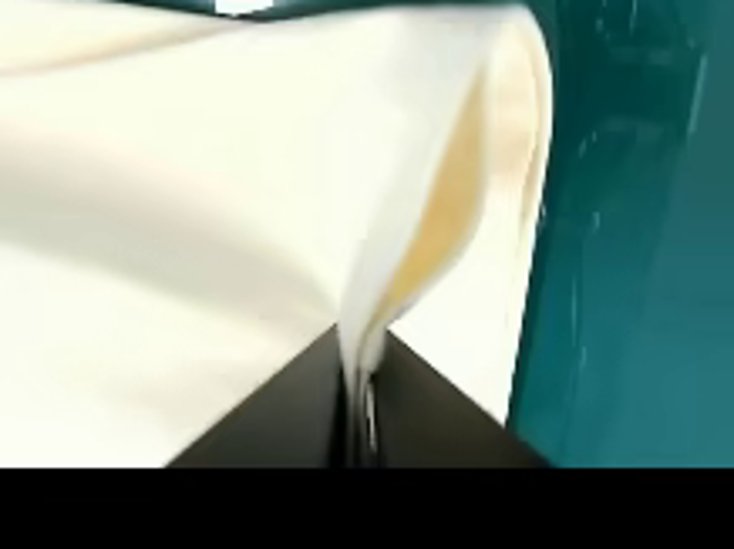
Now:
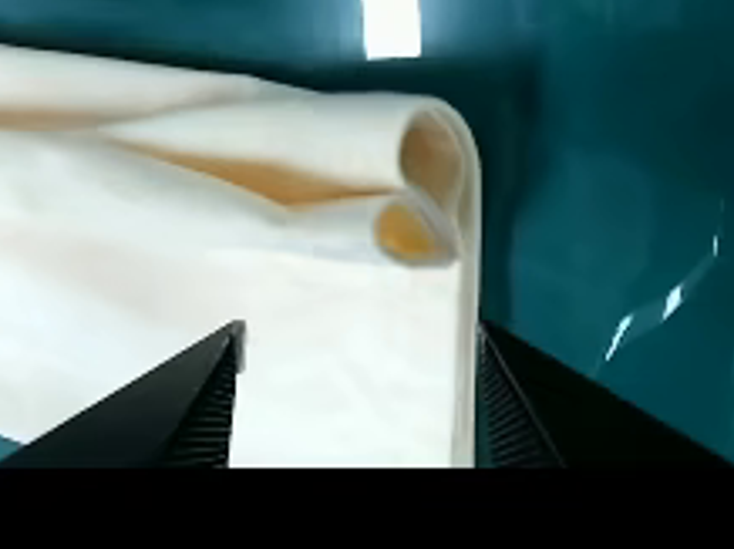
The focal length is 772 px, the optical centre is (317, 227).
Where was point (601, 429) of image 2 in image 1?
on the gripper
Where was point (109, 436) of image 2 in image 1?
on the gripper
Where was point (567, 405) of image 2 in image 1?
on the gripper
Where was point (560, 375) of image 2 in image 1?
on the gripper
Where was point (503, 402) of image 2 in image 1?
on the gripper
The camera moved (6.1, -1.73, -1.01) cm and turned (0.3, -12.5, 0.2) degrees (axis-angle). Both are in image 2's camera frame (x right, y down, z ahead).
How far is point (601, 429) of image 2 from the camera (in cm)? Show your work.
In image 1: it moves with the camera, so can't triangulate
Estimated depth ≈ 11.3 cm
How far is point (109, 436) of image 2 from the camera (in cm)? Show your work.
In image 1: it moves with the camera, so can't triangulate
Estimated depth ≈ 11.3 cm
